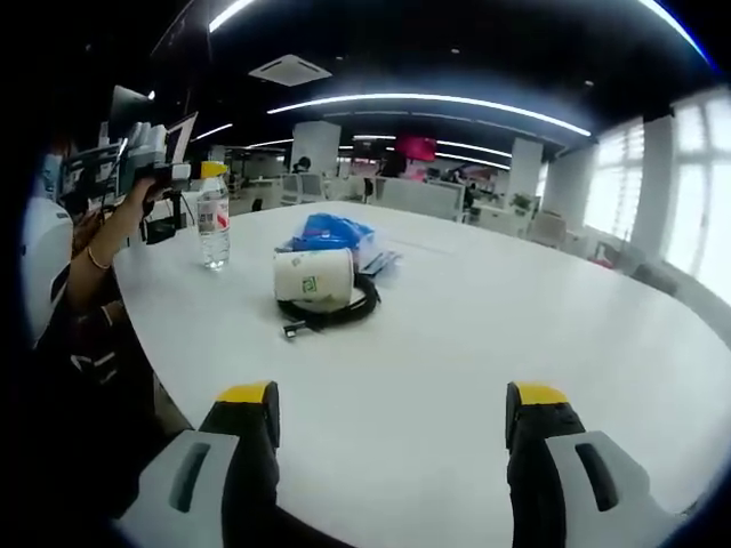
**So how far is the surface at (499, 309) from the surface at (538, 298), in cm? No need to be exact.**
14 cm

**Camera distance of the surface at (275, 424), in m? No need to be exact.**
0.08 m

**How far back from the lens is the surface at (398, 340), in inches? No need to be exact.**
10 in

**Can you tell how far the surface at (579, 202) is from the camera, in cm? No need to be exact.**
265 cm

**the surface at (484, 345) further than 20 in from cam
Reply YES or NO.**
NO

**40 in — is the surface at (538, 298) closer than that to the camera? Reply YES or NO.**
YES

